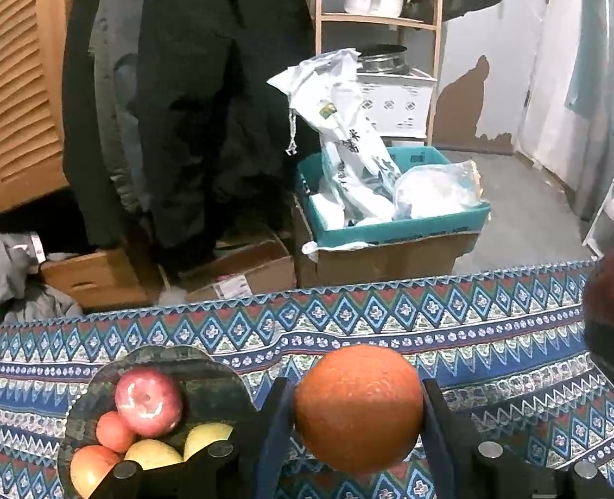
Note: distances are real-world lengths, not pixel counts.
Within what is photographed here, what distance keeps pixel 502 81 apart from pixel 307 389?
193.4 centimetres

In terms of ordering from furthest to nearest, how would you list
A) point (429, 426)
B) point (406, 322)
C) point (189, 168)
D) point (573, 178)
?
point (573, 178), point (189, 168), point (406, 322), point (429, 426)

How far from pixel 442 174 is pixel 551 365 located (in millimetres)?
407

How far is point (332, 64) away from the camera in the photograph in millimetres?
557

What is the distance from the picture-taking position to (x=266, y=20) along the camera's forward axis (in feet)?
1.659

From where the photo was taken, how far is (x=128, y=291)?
0.825 meters

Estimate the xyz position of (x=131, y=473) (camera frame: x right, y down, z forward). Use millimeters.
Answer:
(-46, 52, 60)

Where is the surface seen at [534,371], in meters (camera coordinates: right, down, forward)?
(0.276, 0.142, 0.317)

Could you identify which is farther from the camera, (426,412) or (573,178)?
(573,178)

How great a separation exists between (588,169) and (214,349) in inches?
65.08

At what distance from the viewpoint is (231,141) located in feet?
2.060

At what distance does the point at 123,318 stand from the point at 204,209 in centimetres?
28.4

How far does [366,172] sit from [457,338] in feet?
1.162

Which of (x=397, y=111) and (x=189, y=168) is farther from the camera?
(x=397, y=111)

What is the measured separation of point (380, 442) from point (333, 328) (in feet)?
0.911

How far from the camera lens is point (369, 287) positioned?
0.401 meters

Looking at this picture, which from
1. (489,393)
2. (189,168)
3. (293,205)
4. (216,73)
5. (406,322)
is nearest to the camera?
(489,393)

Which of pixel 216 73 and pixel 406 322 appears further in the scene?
pixel 216 73

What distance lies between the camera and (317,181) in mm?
705

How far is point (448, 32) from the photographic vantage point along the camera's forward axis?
1260 mm

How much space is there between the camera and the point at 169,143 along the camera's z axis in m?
0.494

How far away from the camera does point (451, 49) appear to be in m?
1.320

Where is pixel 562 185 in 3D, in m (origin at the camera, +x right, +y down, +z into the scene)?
(1.358, -0.408, 1.403)
